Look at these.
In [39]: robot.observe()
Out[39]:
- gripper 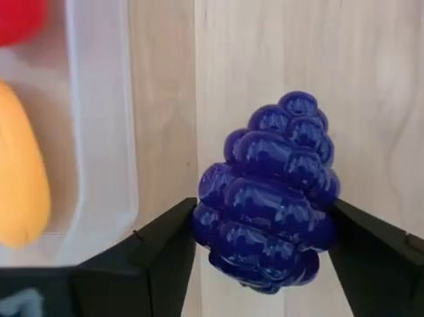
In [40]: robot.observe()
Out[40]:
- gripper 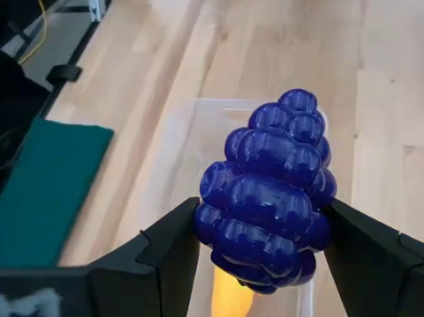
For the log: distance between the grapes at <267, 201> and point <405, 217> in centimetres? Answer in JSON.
{"estimate_cm": 23.8}
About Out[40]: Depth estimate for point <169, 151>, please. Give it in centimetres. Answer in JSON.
{"estimate_cm": 34.9}
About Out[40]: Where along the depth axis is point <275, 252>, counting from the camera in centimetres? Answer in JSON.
{"estimate_cm": 8.0}
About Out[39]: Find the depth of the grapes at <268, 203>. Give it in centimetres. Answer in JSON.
{"estimate_cm": 8.6}
